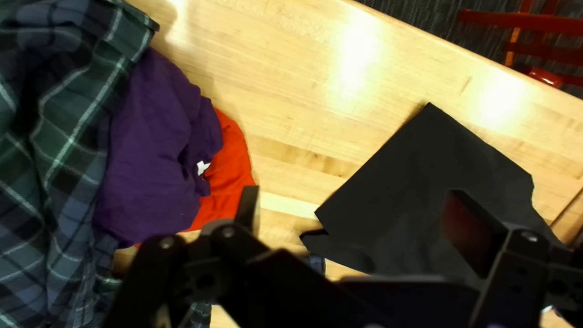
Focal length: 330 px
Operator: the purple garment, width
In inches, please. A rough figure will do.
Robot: ~4 inches
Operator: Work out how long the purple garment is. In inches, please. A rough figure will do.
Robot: ~8 inches
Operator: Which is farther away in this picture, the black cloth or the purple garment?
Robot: the black cloth
